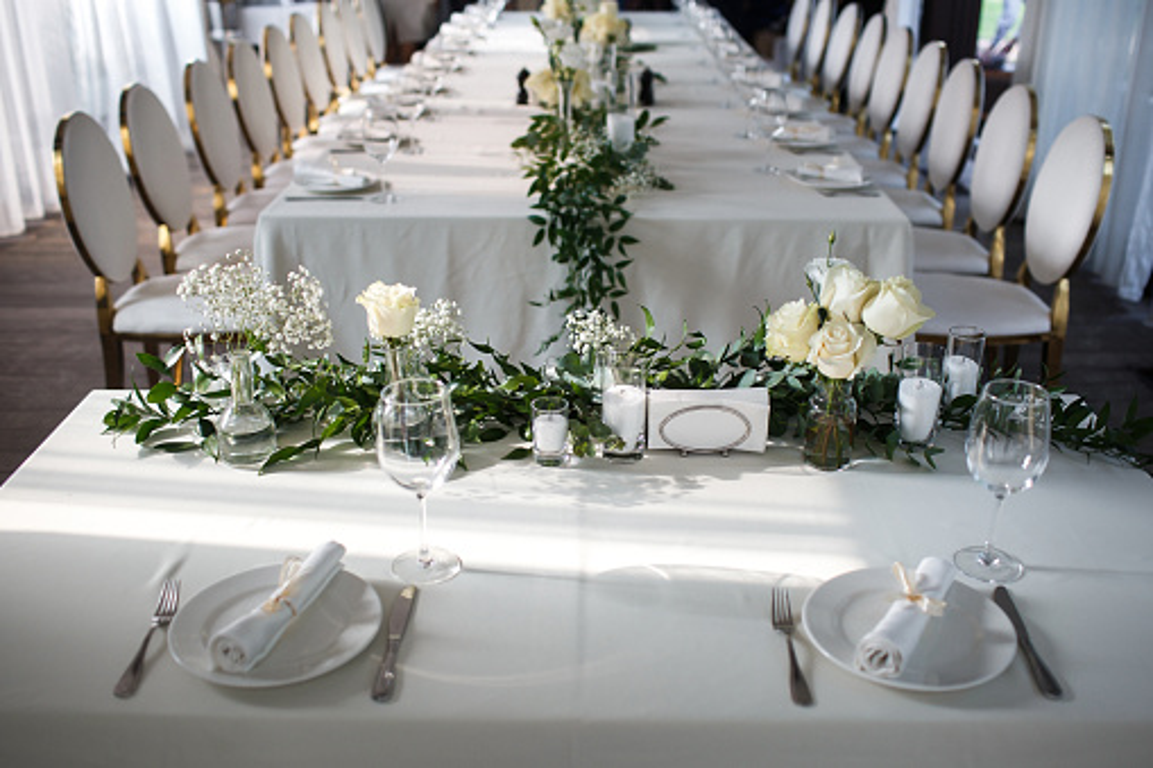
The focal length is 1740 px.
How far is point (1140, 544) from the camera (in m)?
2.204
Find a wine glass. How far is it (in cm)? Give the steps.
Location: (1004, 463)
Opposite edges: (986, 581), (1018, 381)
Span in the image = sqrt((1018 - 986)**2 + (581 - 381)**2) = 203 px
Real span ~ 24.4 cm
Depth = focal length * real span / span in the image = 1740 * 24.4 / 203 = 209.1 cm
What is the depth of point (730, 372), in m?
2.594
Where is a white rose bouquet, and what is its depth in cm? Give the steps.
Location: (841, 343)
Opposite edges: (809, 461), (859, 270)
Span in the image = sqrt((859 - 809)**2 + (461 - 270)**2) = 197 px
Real span ~ 25.5 cm
Depth = focal length * real span / span in the image = 1740 * 25.5 / 197 = 225.2 cm
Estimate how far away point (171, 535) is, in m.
2.217
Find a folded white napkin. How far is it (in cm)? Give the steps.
Location: (275, 610)
Opposite edges: (218, 667), (343, 547)
Span in the image = sqrt((343 - 218)**2 + (667 - 547)**2) = 173 px
Real span ~ 19.5 cm
Depth = focal length * real span / span in the image = 1740 * 19.5 / 173 = 196.1 cm
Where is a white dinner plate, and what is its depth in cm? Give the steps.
Location: (300, 640)
Opposite edges: (168, 637), (379, 621)
Span in the image = sqrt((379 - 168)**2 + (637 - 621)**2) = 212 px
Real span ~ 24.4 cm
Depth = focal length * real span / span in the image = 1740 * 24.4 / 212 = 200.3 cm
